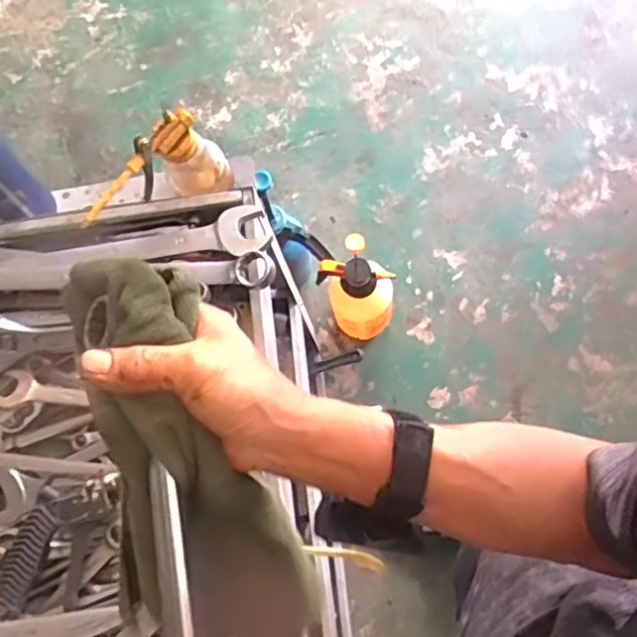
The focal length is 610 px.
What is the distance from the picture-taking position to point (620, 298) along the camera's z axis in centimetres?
133.8

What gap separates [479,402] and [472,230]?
40.5cm

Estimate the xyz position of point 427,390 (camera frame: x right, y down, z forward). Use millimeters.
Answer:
(243, 159, 1362)

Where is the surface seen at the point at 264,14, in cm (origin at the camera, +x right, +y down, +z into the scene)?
(-14.8, -83.8, 165.6)

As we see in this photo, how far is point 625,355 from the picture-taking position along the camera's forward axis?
135.3 cm

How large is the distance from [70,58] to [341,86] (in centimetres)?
73.1

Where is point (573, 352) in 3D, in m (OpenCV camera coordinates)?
(0.565, 0.076, 1.335)

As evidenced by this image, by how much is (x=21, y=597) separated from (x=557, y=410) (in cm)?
110.3

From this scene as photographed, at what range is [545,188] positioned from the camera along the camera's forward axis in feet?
4.745

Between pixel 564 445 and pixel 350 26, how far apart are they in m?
1.481

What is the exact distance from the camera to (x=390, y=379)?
4.509 ft

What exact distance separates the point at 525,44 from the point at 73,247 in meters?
1.271

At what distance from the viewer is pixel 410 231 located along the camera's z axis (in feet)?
4.792

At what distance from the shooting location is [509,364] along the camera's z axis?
4.363ft

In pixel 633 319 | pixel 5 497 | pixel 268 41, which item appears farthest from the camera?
pixel 268 41

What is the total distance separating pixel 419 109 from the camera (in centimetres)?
149.2

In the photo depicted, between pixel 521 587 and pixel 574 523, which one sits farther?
pixel 521 587

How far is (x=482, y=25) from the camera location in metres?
1.499

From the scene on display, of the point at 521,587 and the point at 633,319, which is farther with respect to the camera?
the point at 633,319

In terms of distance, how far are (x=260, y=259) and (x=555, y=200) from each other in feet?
3.422

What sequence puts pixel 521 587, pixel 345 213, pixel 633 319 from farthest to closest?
pixel 345 213 → pixel 633 319 → pixel 521 587

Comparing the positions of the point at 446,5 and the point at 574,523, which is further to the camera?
the point at 446,5

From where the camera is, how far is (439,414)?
136.0cm
